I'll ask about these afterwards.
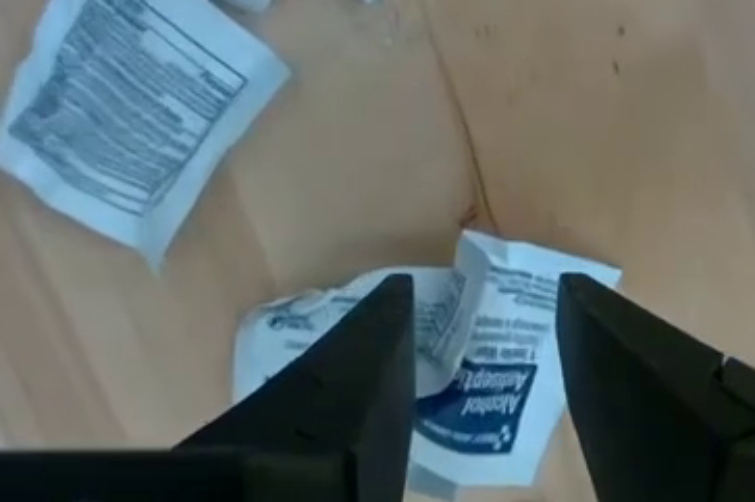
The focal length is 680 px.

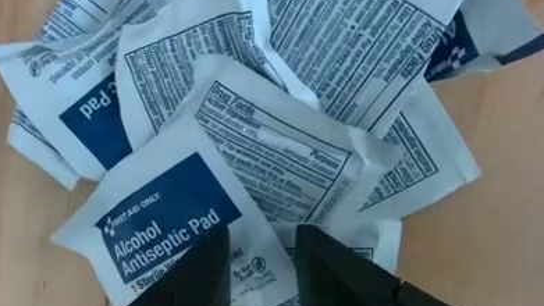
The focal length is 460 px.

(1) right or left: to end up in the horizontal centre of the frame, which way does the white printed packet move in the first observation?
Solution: right
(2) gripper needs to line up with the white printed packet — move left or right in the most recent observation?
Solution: right
